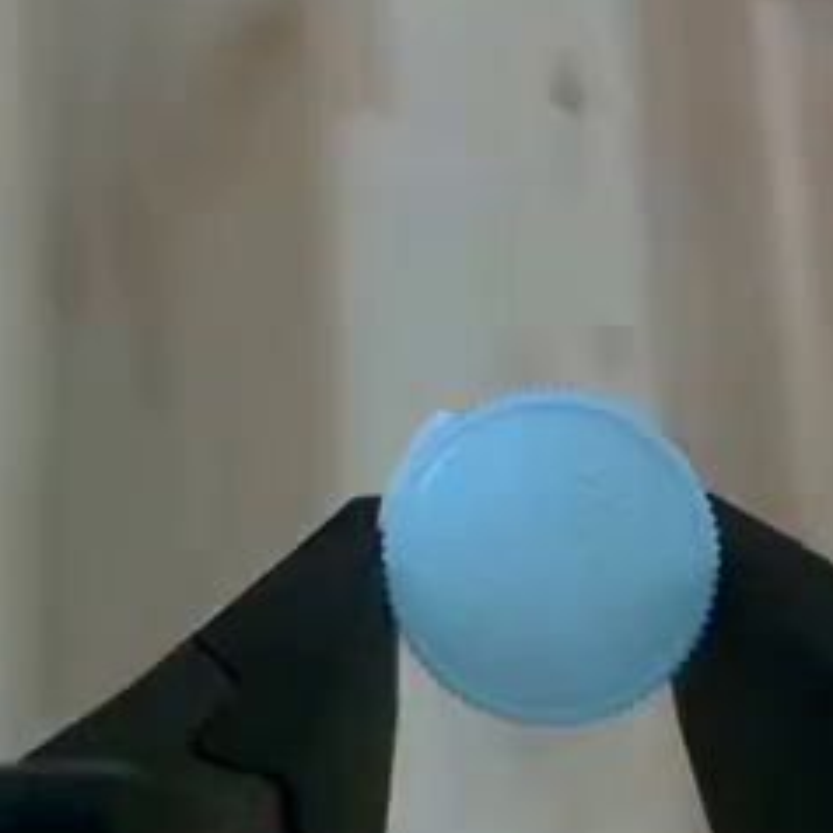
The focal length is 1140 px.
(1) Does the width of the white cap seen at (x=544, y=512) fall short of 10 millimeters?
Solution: Nope
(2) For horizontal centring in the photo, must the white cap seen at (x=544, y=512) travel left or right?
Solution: Left
